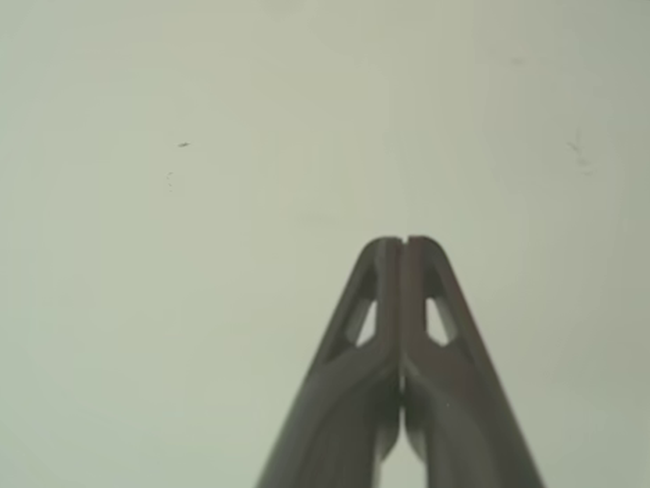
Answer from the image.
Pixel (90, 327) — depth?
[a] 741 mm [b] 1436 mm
[a] 741 mm
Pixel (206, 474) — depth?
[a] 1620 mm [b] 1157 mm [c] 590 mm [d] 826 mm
[d] 826 mm
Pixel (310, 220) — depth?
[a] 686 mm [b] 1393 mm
[a] 686 mm
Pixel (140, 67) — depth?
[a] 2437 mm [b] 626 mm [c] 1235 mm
[b] 626 mm
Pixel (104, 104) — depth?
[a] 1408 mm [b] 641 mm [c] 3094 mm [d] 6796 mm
[b] 641 mm
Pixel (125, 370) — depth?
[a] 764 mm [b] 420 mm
[a] 764 mm
